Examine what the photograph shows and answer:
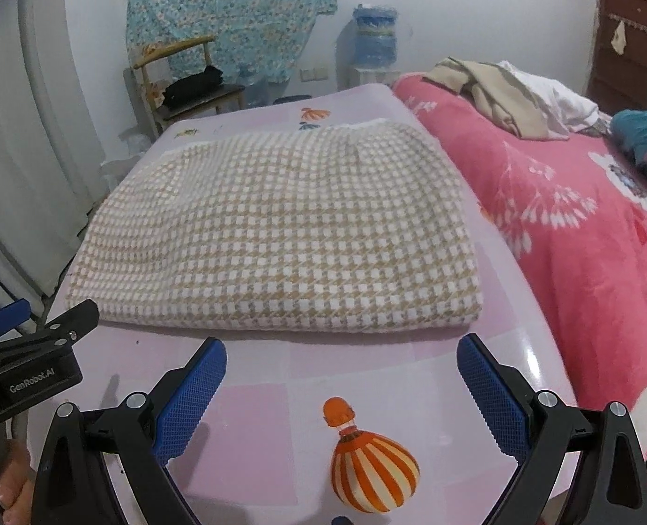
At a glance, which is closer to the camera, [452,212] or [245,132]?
[452,212]

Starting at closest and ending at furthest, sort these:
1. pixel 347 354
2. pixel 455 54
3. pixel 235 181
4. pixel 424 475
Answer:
pixel 424 475, pixel 347 354, pixel 235 181, pixel 455 54

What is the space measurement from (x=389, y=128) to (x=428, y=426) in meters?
0.332

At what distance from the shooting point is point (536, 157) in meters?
0.331

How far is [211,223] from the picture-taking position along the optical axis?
0.250 metres

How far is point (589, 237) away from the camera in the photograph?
0.686 feet

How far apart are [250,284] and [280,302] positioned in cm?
2.8

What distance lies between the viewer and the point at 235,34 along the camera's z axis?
1.252 m

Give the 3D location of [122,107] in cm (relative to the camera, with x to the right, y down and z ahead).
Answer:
(-125.6, -93.9, 125.3)

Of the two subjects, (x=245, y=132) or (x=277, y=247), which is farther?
(x=245, y=132)

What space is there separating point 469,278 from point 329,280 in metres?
0.108

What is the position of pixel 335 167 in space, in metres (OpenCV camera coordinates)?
(0.011, -0.098, 0.286)

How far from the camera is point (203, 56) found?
1315 millimetres

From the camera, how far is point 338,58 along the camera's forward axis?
57.98 inches

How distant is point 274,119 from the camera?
54.4 cm

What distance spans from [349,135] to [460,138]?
0.195m

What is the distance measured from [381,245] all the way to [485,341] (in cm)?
11.7

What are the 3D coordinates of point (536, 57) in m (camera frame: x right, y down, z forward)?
(1.543, -1.540, 1.260)

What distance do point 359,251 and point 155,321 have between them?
0.192m

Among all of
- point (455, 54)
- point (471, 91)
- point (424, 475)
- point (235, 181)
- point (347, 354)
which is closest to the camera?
point (424, 475)

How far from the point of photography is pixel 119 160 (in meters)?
1.151

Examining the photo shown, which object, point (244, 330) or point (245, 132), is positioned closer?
point (244, 330)

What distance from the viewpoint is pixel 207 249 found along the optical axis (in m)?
0.238
